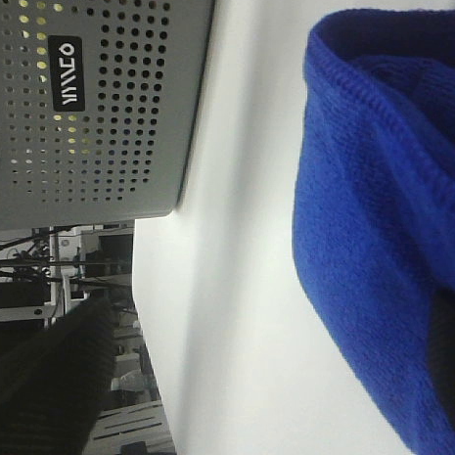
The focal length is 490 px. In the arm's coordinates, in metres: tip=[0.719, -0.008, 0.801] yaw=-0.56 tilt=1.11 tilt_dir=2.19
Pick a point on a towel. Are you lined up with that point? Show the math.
Towel: pixel (438, 183)
Going straight down, the gripper lands at: (439, 306)
Offset right in the image: about 0.034 m
Offset up in the image: about 0.037 m
Image right, in the arm's axes = (cos(yaw), sin(yaw)) = (cos(-0.56), sin(-0.56)) = (0.847, -0.531)
Image up, in the arm's axes = (-sin(yaw), cos(yaw)) = (0.531, 0.847)
Move = offset right * image right + offset up * image up = 0.034 * (0.847, -0.531) + 0.037 * (0.531, 0.847) = (0.048, 0.013) m
New position = tip + move = (0.719, -0.008) + (0.048, 0.013) = (0.767, 0.005) m
Length of the move = sqrt(0.048^2 + 0.013^2) = 0.050 m
Lined up (within 0.02 m)? 0.050 >= 0.02, so no
